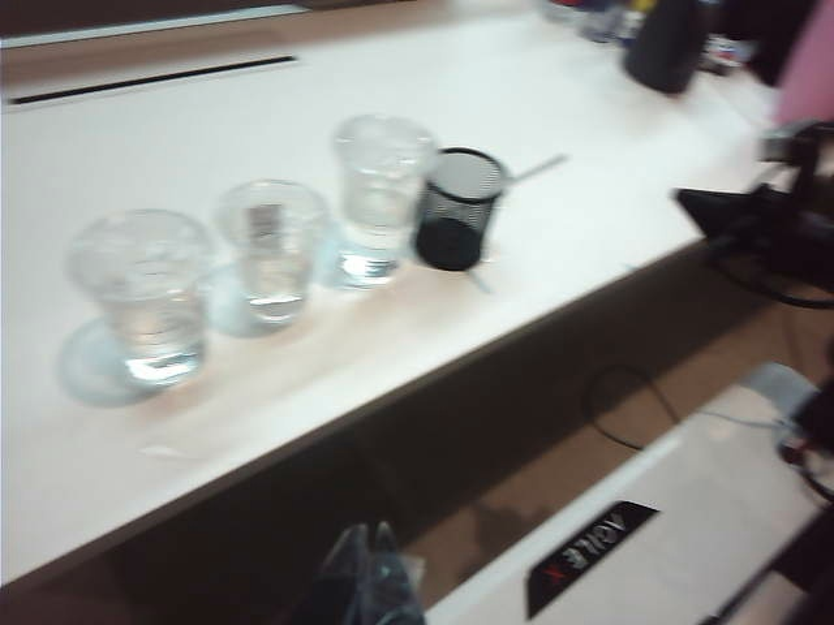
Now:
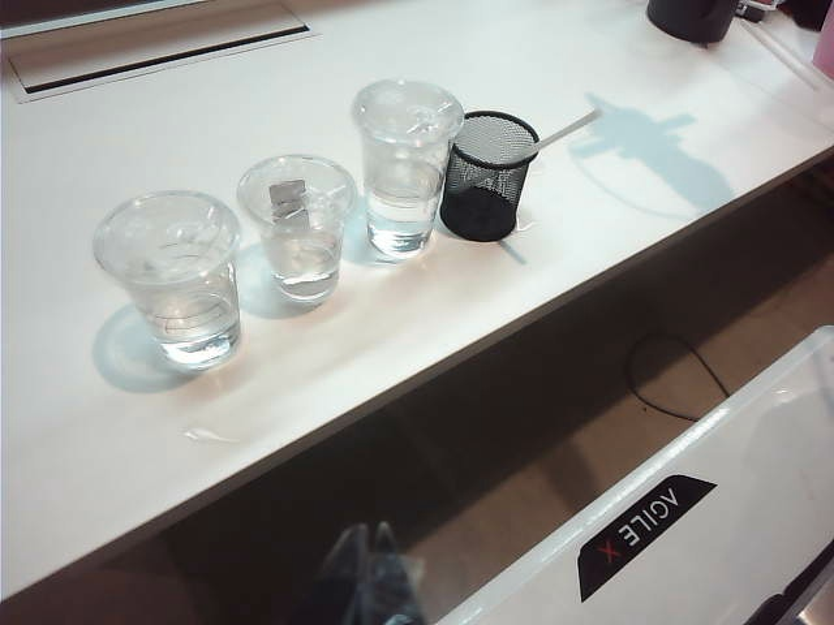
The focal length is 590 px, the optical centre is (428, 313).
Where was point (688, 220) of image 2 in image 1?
[645, 260]
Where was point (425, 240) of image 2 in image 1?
[395, 266]
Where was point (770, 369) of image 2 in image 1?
[716, 404]
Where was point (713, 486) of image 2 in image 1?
[657, 512]
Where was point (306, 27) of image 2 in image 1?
[294, 57]
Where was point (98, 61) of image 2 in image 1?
[81, 76]
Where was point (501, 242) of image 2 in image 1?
[468, 272]
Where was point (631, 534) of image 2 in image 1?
[575, 557]
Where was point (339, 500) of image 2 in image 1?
[298, 521]
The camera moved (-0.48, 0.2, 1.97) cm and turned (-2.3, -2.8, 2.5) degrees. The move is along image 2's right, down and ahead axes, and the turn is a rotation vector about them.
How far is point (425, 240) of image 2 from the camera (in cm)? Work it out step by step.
Match in image 1: (395, 266)
Lens distortion: small
With the camera's turn undone = (395, 266) rotated by (2.3, 2.8, -2.5) degrees = (421, 243)
Parallax in x = 421 - 425 = -4 px, too small to triangulate
Depth by eye ≈ 60.0 cm
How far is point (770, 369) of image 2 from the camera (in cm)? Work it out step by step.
Match in image 1: (716, 404)
Lens distortion: small
With the camera's turn undone = (716, 404) rotated by (2.3, 2.8, -2.5) degrees = (754, 368)
Parallax in x = 754 - 770 = -16 px
Pixels from centre = 754 - 428 = 326 px
Depth = (focal length · move right - pixels from centre · move ahead) / parallax = (590 · (-0.48) - 326 · 1.97) / (-16) = (-283.2 - 642.22) / (-16) = -925.42 / (-16) = 57.8 cm
